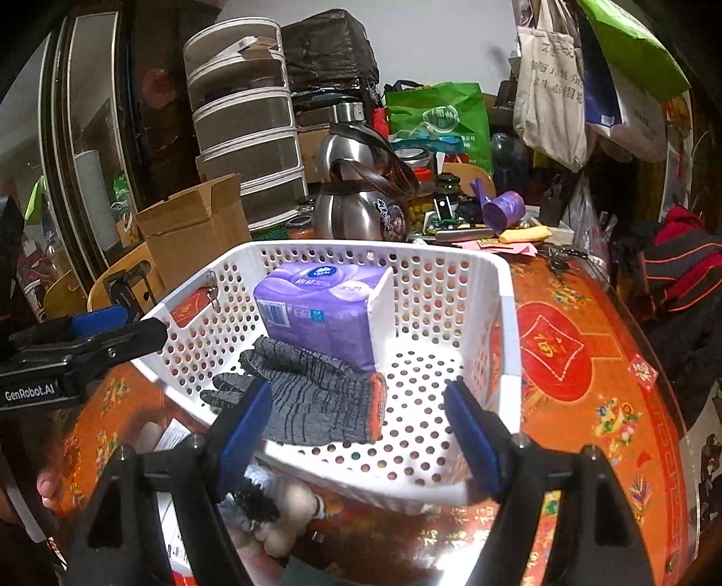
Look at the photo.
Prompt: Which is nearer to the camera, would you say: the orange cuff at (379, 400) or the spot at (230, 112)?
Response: The orange cuff at (379, 400) is nearer the lens.

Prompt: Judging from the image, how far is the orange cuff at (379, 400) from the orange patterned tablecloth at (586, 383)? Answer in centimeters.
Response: It's about 24.2 cm.

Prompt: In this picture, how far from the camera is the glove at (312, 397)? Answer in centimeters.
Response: 24.8 cm or so.

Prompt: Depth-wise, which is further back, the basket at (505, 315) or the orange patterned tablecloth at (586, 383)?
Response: The orange patterned tablecloth, I'd say.

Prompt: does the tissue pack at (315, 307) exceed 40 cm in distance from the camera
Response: no

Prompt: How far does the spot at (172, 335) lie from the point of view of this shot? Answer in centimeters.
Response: Approximately 24.4 cm.

